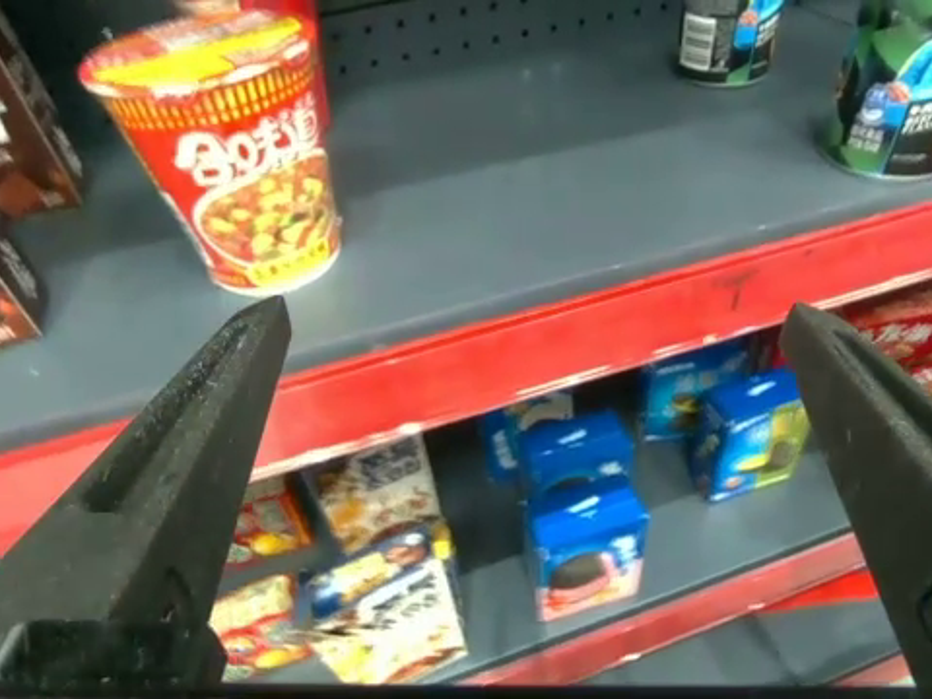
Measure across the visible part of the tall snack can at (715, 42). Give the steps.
Actual size ≈ 6.1 cm
Edge pixels: (680, 42), (773, 42)
Size in the image = 773 − 680 = 93 px
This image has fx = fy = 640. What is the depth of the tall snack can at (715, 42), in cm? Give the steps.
Distance = focal length × actual size ÷ size in the image = 640 × 6.1 ÷ 93 = 42.0 cm
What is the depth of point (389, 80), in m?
0.492
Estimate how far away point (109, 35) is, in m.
0.419
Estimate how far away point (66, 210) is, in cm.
37.7
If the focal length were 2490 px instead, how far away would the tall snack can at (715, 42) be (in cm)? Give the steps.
Distance = focal length × actual size ÷ size in the image = 2490 × 6.1 ÷ 93 = 163.3 cm
